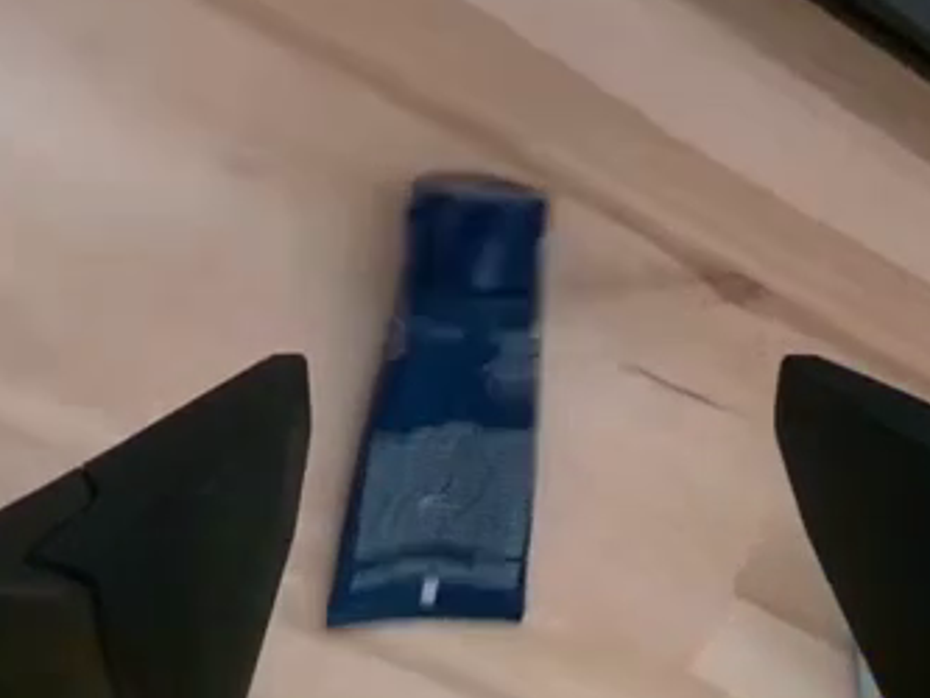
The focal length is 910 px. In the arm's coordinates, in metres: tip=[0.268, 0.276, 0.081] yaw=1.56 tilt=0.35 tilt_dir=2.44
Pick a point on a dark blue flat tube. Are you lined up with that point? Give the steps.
Dark blue flat tube: pixel (448, 400)
Going straight down, the gripper lands at: (445, 319)
Error right in the image ≈ 0.001 m
Error up in the image ≈ -0.017 m
Image right, in the arm's axes = (cos(yaw), sin(yaw)) = (cos(1.56), sin(1.56)) = (0.011, 1.000)
Image up, in the arm's axes = (-sin(yaw), cos(yaw)) = (-1.000, 0.011)
Move = error right × image right + error up × image up = 0.001 × (0.011, 1.000) + (-0.017) × (-1.000, 0.011) = (0.017, 0.001) m
New position = tip + move = (0.268, 0.276) + (0.017, 0.001) = (0.285, 0.277) m
Length of the move = √(0.017² + 0.001²) = 0.017 m
Lined up (within 0.02 m)? 0.017 < 0.02, so yes
